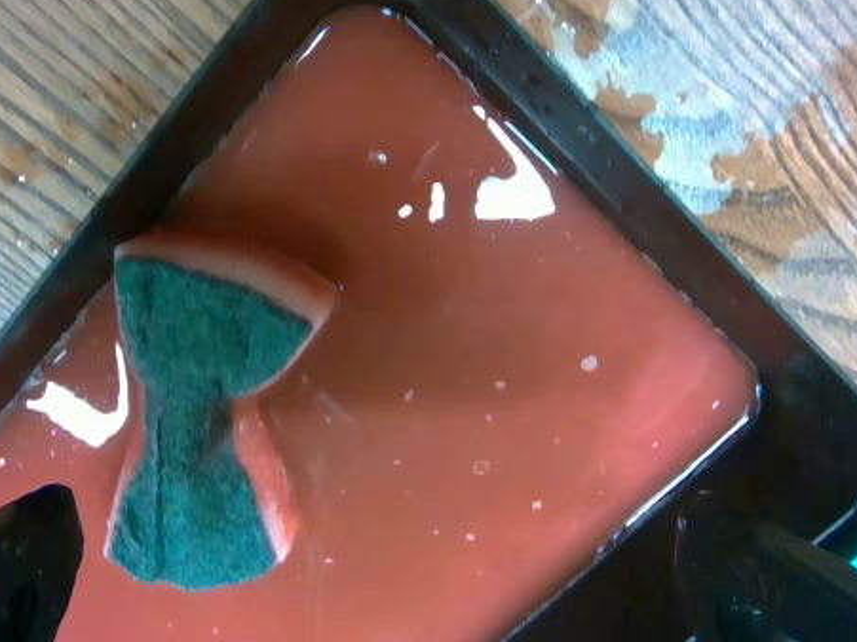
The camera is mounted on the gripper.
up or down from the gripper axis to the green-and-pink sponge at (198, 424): down
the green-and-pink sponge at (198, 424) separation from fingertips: 7 cm
